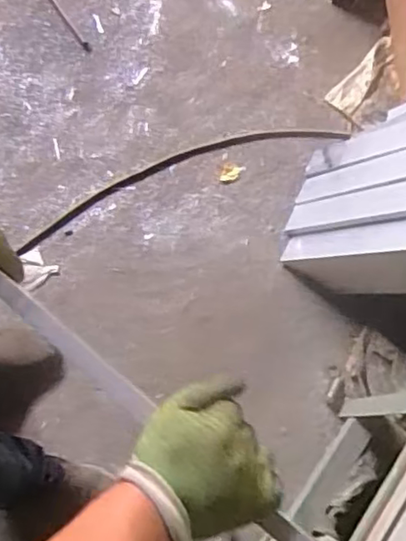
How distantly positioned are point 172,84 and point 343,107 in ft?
1.462

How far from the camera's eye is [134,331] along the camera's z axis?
1.447m

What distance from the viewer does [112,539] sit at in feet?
1.595

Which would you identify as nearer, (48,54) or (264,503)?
(264,503)

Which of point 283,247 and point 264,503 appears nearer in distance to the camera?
point 264,503

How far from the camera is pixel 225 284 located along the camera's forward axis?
146.9cm

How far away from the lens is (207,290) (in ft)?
4.817

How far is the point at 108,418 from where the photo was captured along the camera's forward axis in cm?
131.2

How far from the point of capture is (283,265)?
4.831ft

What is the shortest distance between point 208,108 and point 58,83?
40.0cm

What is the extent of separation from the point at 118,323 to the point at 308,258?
456 mm

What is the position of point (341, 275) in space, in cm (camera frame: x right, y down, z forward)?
(30.1, 0.7, 137.8)

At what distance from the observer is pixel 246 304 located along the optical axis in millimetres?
1469

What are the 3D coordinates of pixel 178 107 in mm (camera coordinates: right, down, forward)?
(-62, -425, 1563)

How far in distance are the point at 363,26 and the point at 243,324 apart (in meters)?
0.860

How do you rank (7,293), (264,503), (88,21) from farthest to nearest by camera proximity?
(88,21)
(7,293)
(264,503)

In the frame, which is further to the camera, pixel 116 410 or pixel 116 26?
pixel 116 26

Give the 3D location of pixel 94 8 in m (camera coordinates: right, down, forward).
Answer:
(-0.297, -0.717, 1.601)

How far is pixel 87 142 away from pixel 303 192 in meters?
0.551

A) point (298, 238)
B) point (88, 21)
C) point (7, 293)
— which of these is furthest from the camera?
point (88, 21)

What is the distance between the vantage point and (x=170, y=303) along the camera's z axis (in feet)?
4.793

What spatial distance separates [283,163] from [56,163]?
568 mm

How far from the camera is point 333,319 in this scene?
1.467m
